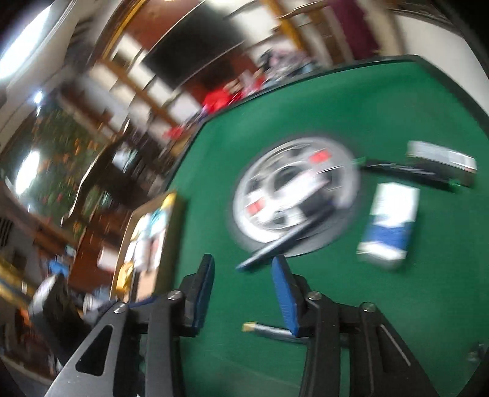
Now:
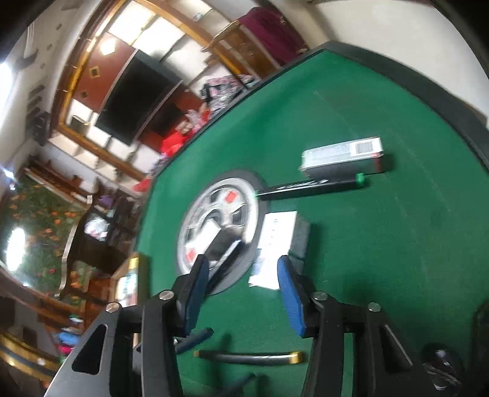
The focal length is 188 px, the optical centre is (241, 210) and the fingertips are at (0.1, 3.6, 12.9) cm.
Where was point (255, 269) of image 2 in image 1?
[368, 235]
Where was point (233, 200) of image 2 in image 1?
[322, 161]
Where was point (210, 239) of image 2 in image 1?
[303, 193]
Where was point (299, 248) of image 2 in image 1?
[409, 226]
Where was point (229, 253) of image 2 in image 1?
[320, 213]
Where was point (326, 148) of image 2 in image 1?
[431, 145]
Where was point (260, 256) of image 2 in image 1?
[373, 222]
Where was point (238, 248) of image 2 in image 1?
[330, 211]
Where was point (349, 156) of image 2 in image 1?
[449, 161]
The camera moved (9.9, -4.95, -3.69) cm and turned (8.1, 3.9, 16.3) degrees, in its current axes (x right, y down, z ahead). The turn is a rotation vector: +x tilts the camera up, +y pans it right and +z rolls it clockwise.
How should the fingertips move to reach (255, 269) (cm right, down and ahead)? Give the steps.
In image 1: (368, 235)
Lens distortion: too large to triangulate
Estimated depth ~ 18.1 cm
Right of the camera ~ 1.4 cm
Down from the camera ~ 5.9 cm
Offset = (right, down, depth) - fingertips = (1.4, 5.9, 18.1) - (0.1, 3.6, 12.9) = (1.3, 2.3, 5.2) cm
Would closing now pinch that exact spot? no
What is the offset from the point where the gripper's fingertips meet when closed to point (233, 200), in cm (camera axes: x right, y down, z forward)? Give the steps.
In image 1: (322, 161)
Lens distortion: too large to triangulate
Estimated depth ~ 31.5 cm
Right of the camera = (x - centre x) * depth / focal length = (233 - 241) * 31.5 / 188 = -1.3 cm
Down from the camera = (y - centre y) * depth / focal length = (200 - 210) * 31.5 / 188 = -1.7 cm
Offset = (right, down, depth) - fingertips = (-1.3, -1.7, 31.5) - (0.1, 3.6, 12.9) = (-1.4, -5.3, 18.6) cm
Would closing now pinch that exact spot? no
